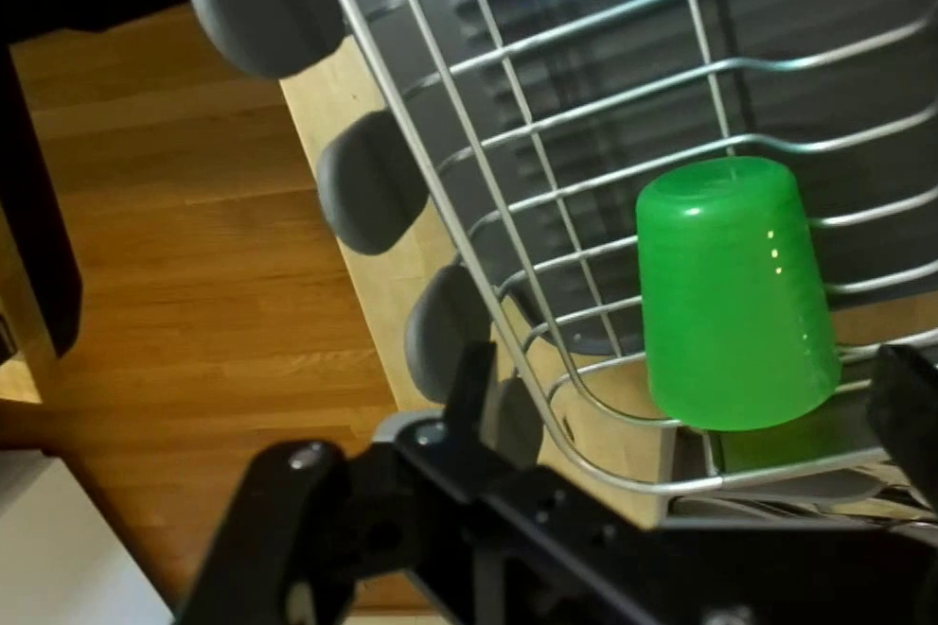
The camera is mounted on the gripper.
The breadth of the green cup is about 7 cm.
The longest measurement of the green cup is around 10 cm.
